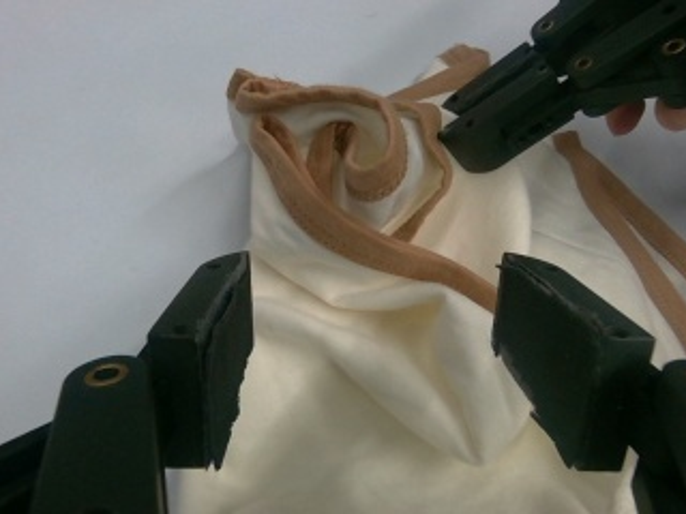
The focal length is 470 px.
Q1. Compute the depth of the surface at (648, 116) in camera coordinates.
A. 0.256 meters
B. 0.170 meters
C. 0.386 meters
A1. A

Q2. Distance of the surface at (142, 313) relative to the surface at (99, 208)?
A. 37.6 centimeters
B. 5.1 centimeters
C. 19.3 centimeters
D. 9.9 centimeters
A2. B

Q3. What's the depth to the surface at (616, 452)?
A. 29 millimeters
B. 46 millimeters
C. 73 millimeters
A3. C

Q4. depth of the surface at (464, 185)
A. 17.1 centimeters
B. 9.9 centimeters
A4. A

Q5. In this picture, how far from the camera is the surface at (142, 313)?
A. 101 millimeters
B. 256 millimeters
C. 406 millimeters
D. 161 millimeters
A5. D

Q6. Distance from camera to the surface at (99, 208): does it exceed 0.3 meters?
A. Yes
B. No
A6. B

